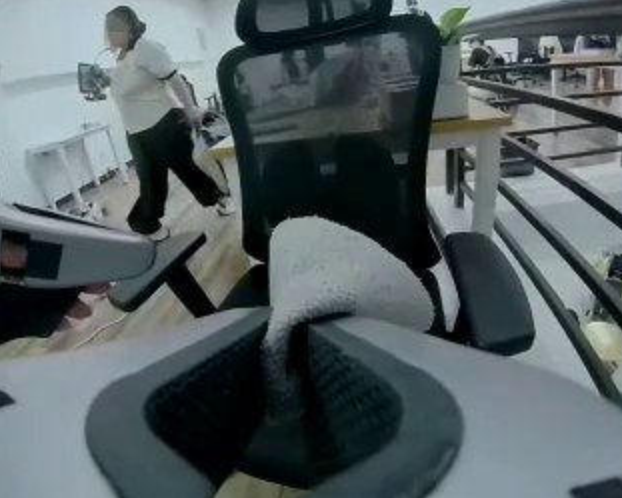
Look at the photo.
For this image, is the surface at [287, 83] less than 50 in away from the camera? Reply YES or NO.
YES
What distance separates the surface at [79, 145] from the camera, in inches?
About 113.0 in
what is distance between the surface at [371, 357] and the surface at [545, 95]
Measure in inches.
About 34.7 in
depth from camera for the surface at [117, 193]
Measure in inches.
About 115.8 in
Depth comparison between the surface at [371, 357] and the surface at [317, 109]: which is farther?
The surface at [317, 109]
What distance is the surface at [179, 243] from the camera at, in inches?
About 23.8 in
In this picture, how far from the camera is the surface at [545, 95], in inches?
About 23.8 in
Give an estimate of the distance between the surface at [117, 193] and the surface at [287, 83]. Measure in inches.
About 123.9 in
